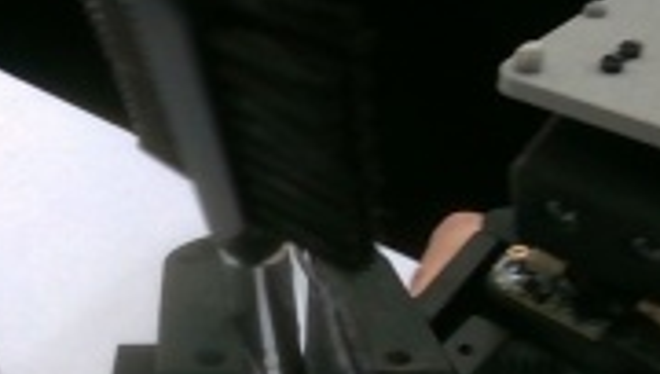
Q: If I'm looking through this camera, how far away is point (643, 221)? Give it in inches. Tell me briefly.
A: I'd say 6.4 inches.
Q: please estimate depth for point (518, 331)
Give it in inches. Tell me briefly.
A: It's about 7.6 inches away.
Q: Tell which is farther away: point (533, 331) or point (38, 364). Tell me briefly.
A: That would be point (38, 364).
Q: Which would the camera see as farther away: point (423, 144) or point (526, 346)? Tell me briefly.
A: Point (423, 144) lies farther out.
